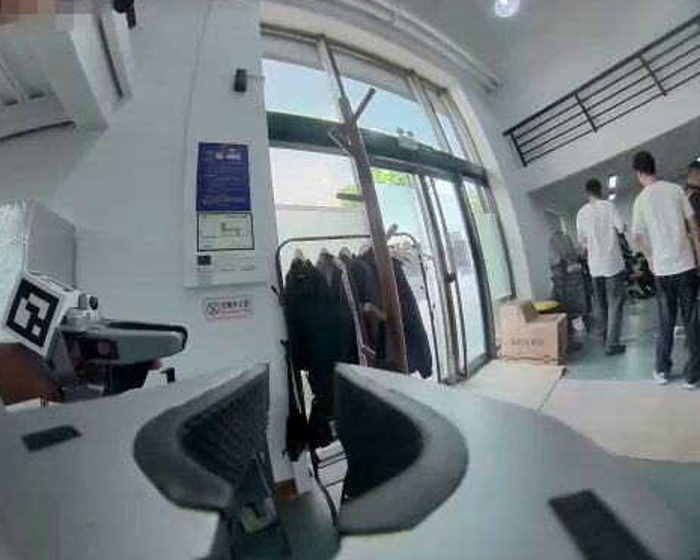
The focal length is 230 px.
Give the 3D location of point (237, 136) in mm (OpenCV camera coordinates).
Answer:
(-656, -873, 1097)

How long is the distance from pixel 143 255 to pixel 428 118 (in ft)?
12.672

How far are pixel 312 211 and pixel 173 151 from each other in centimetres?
106.6

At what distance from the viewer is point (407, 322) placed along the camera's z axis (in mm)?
1184

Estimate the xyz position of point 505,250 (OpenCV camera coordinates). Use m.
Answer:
(2.402, -0.400, 3.280)

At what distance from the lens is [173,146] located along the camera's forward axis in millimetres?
908

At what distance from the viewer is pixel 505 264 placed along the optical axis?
10.729ft

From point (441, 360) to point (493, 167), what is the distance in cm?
302.8

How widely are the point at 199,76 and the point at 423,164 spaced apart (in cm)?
238.8

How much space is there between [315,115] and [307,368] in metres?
2.176

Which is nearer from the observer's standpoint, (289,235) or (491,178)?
(289,235)

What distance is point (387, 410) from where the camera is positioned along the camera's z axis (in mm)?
87

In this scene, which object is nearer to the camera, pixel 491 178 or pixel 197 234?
pixel 197 234

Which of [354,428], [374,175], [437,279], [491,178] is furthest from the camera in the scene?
[491,178]

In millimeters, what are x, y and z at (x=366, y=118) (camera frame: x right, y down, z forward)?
(257, -1826, 2251)

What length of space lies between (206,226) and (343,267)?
2.405 ft

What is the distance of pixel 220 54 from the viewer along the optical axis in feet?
3.473

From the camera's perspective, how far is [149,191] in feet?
2.763

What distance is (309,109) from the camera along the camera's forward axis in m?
1.828

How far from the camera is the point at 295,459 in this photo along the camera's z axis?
3.271 ft

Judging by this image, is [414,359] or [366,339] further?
[414,359]

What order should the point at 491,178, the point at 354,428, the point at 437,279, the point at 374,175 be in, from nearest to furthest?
the point at 354,428 → the point at 374,175 → the point at 437,279 → the point at 491,178

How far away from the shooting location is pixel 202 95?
0.992 meters
